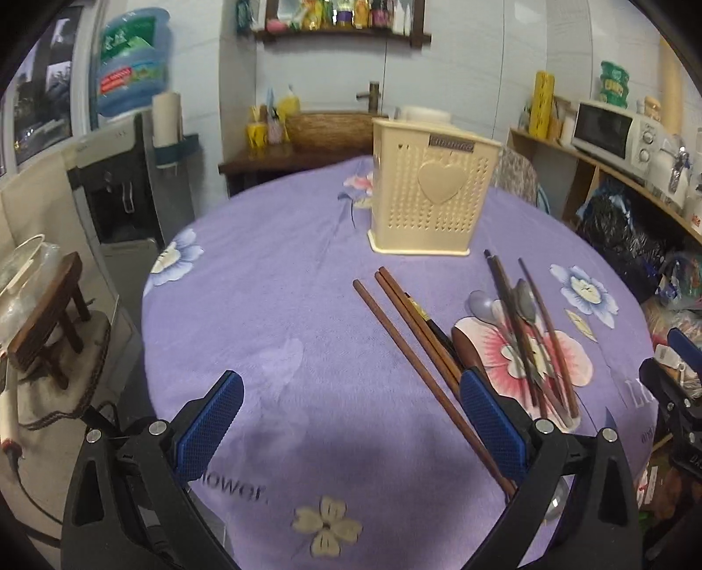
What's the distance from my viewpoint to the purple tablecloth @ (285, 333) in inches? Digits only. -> 8.7
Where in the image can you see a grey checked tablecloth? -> no grey checked tablecloth in this image
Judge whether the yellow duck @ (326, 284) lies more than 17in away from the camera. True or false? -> no yellow duck in this image
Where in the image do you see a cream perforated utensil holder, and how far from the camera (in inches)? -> (430, 193), 10.7in
